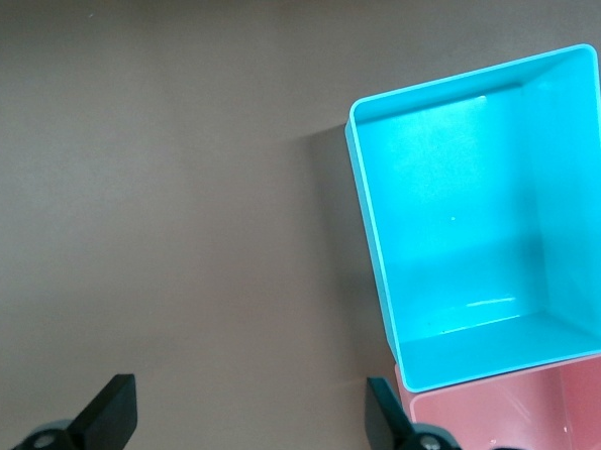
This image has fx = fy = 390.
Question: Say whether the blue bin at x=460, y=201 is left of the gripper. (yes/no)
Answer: no

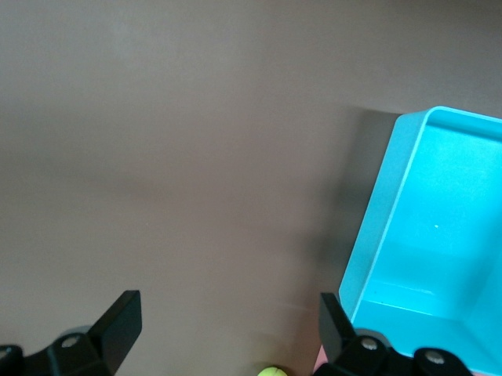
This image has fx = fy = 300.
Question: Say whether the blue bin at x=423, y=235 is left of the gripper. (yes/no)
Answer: no

